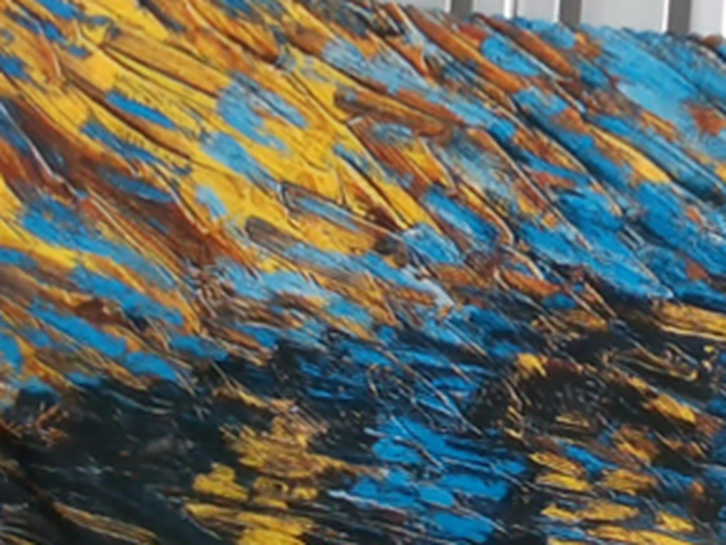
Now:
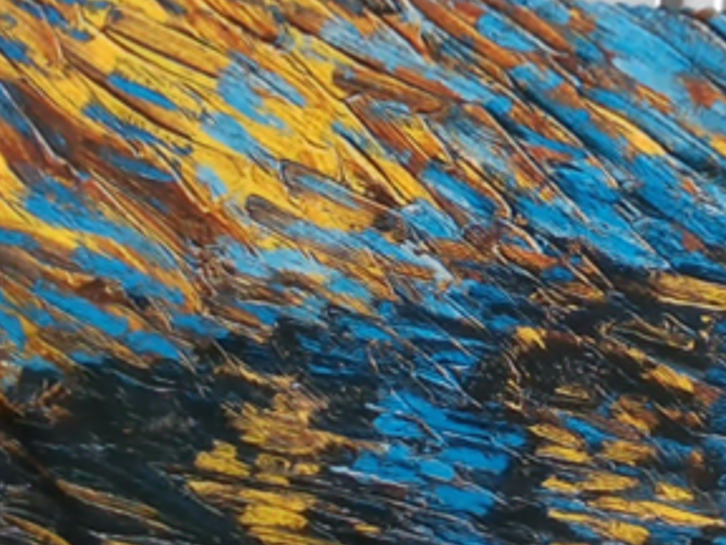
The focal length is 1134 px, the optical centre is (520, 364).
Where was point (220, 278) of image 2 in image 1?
[219, 300]
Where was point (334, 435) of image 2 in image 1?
[332, 459]
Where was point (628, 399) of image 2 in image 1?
[630, 429]
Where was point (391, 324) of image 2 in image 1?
[392, 349]
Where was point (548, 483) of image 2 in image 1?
[547, 511]
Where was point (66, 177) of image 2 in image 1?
[64, 196]
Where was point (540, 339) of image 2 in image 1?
[541, 366]
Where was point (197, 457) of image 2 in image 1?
[195, 480]
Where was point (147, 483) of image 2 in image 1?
[144, 506]
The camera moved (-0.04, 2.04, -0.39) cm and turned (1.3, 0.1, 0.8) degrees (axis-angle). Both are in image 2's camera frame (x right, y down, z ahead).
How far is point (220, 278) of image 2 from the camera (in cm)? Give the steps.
Same point in image 1: (219, 300)
Lens distortion: small
Corrected for the turn = (219, 300) rotated by (-1.3, -0.1, -0.8) degrees = (216, 330)
Disparity in y = 330 - 278 = 52 px
Pixels from centre = 330 - 364 = -34 px
Depth = (focal length * move down - pixels from centre * move ahead) / disparity = (1134 * 2.04 - (-34) * (-0.39)) / 52 = (2313.36 - 13.26) / 52 = 2300.1 / 52 = 44.2 cm
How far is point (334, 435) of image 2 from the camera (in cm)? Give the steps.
Same point in image 1: (332, 459)
Lens distortion: small
Corrected for the turn = (332, 459) rotated by (-1.3, -0.1, -0.8) degrees = (331, 488)
Disparity in y = 488 - 435 = 53 px
Pixels from centre = 488 - 364 = 124 px
Depth = (focal length * move down - pixels from centre * move ahead) / disparity = (1134 * 2.04 - 124 * (-0.39)) / 53 = (2313.36 - (-48.36)) / 53 = 2361.72 / 53 = 44.6 cm
